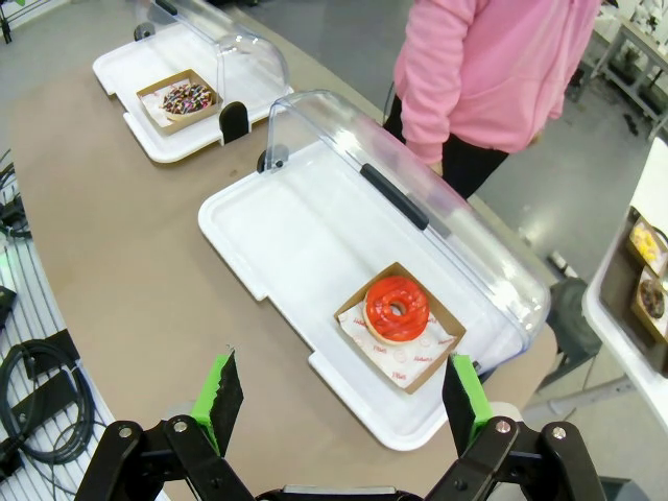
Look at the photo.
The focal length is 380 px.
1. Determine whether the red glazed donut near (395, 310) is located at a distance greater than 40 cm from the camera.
Yes
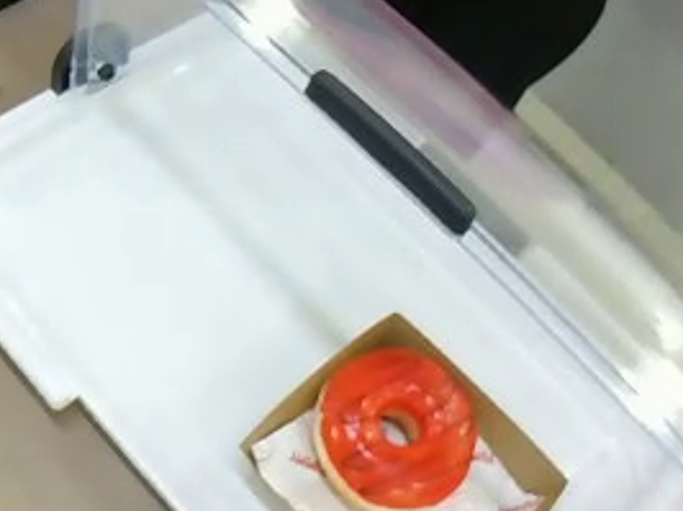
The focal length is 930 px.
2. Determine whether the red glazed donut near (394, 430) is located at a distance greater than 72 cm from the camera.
No
